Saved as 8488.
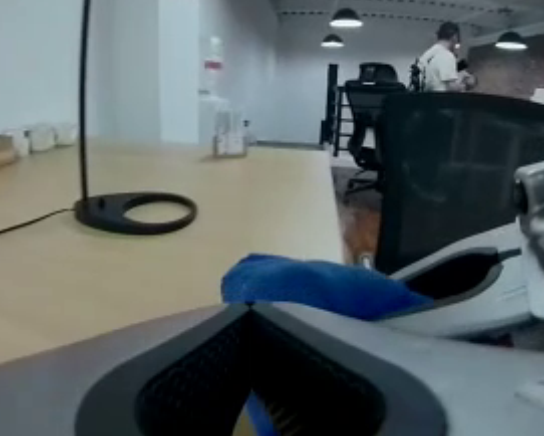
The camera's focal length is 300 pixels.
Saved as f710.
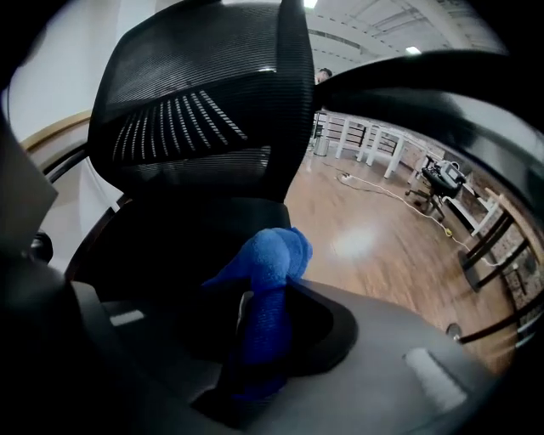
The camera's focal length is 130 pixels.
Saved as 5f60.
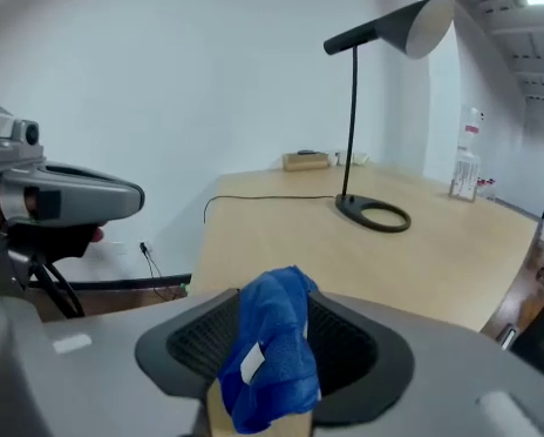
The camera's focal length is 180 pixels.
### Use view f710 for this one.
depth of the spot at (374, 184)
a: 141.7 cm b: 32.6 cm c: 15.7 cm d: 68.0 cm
a

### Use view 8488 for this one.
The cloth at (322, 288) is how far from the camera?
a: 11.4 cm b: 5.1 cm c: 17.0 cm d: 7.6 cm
c

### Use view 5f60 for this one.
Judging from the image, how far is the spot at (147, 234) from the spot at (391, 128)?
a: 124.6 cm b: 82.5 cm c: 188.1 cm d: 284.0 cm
c

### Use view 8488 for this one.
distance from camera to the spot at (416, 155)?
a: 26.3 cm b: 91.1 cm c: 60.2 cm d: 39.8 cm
c

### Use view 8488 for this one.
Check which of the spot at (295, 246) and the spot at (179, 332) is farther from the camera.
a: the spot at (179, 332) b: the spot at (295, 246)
b

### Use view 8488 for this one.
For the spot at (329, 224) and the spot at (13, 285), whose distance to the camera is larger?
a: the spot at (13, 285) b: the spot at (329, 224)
b

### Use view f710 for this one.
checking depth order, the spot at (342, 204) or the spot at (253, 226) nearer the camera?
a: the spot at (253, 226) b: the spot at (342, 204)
a

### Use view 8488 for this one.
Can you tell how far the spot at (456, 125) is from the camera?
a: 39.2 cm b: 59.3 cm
b

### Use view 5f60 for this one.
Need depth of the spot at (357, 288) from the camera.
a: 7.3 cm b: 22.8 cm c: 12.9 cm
b

